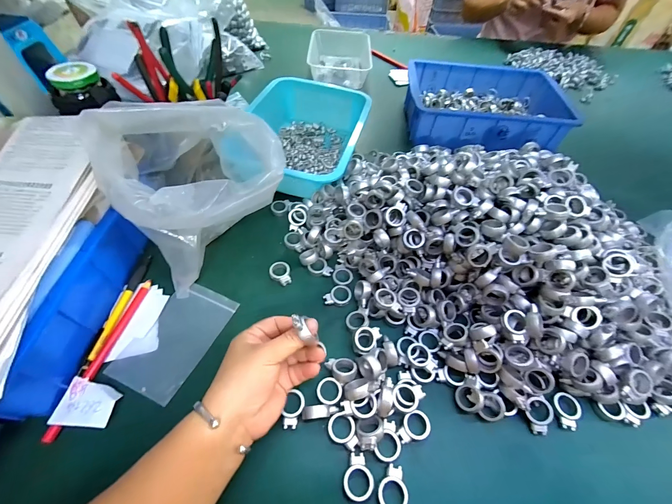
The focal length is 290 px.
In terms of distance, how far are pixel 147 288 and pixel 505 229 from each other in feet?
1.429

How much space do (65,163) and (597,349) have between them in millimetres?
584

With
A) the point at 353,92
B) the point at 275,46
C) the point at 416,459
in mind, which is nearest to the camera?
the point at 416,459

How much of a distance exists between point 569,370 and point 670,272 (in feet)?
0.581

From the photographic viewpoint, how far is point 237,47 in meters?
0.676

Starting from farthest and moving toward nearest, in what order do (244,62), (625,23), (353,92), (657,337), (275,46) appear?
(625,23)
(275,46)
(244,62)
(353,92)
(657,337)

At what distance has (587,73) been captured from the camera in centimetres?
78.0

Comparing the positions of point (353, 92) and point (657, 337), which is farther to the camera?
point (353, 92)

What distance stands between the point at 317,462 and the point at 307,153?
448 millimetres

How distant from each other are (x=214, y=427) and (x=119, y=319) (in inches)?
8.02

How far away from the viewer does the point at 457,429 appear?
29.1cm

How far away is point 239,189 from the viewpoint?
0.987ft

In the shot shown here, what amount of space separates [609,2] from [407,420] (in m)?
1.327

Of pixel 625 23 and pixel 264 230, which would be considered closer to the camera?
pixel 264 230

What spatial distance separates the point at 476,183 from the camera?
0.365 m

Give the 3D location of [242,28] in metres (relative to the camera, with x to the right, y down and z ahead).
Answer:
(-0.230, -0.549, 0.719)

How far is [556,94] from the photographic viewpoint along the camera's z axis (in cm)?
57.2

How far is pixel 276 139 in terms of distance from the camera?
31.3 cm

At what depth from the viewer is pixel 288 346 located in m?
0.260

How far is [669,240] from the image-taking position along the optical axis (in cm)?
33.0

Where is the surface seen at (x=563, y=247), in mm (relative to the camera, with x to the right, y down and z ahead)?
(244, -5, 314)

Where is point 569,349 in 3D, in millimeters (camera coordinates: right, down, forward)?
(252, 105, 316)
